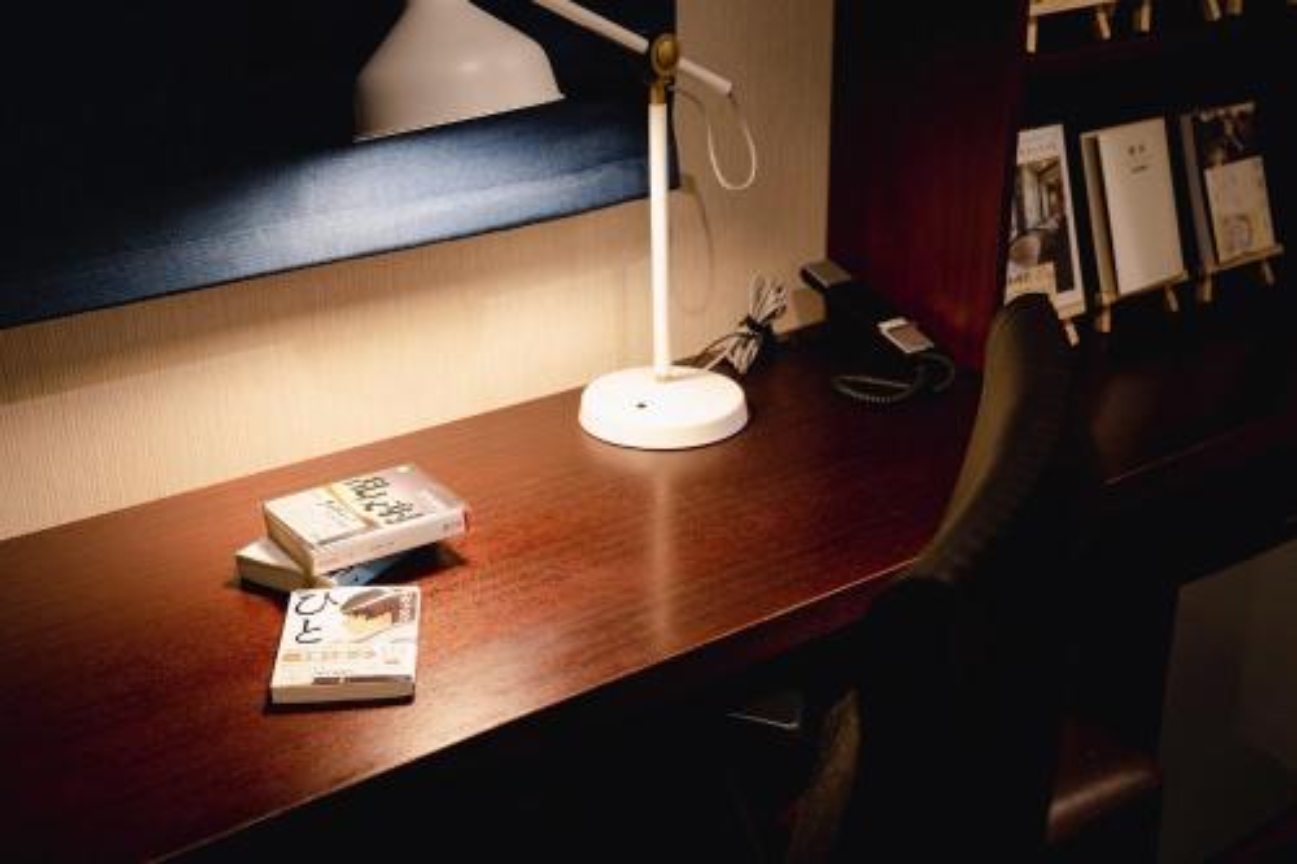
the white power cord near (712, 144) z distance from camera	6.2 feet
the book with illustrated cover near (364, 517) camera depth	5.1 feet
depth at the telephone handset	6.4 feet
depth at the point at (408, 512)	5.1 feet
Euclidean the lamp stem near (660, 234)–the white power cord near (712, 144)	0.5 feet
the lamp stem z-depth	5.8 feet
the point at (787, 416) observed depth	6.0 feet
